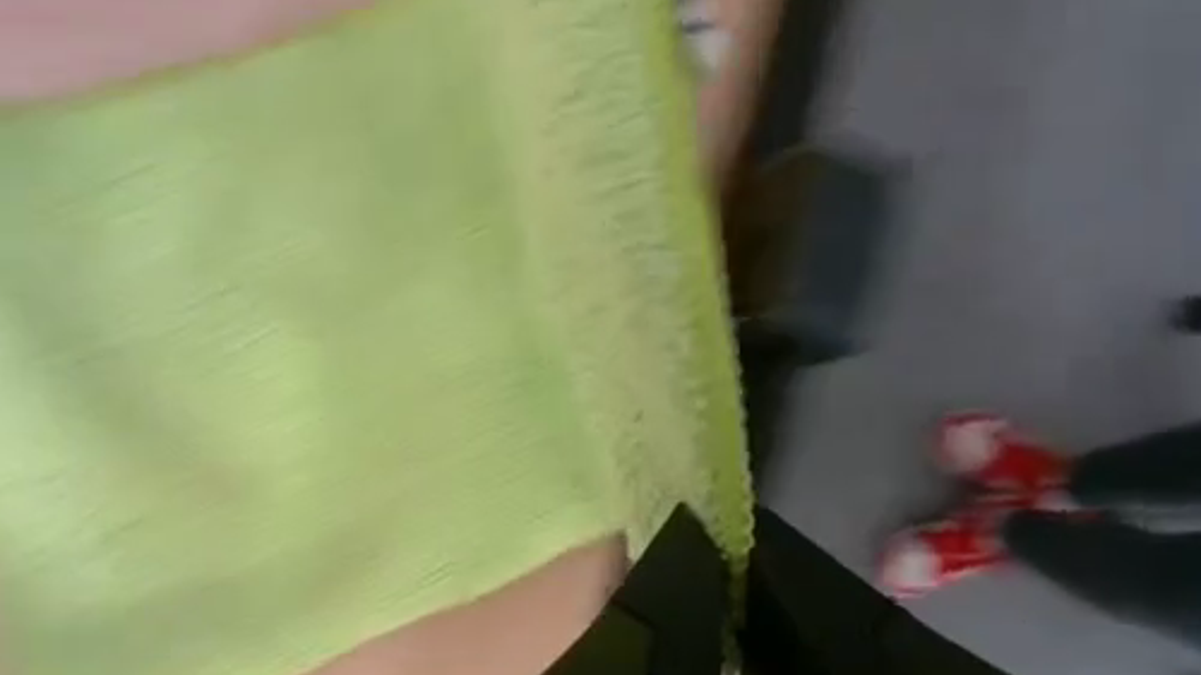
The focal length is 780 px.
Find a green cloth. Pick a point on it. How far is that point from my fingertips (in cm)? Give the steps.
Where the fingertips would meet: at (722, 547), depth ~ 11.0 cm
Green cloth: at (303, 320), depth ~ 20.0 cm
Forward = object depth - fingertip depth = 20.0 - 11.0 = 9.0 cm
Right of the fingertips ~ -9.9 cm
Down from the fingertips ~ -4.2 cm
Total distance = sqrt(forward**2 + right**2 + down**2) = sqrt(9.0**2 + (-9.9)**2 + (-4.2)**2) = 14.0 cm
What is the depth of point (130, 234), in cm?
19.0
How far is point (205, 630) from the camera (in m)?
0.19
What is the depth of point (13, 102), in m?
0.18
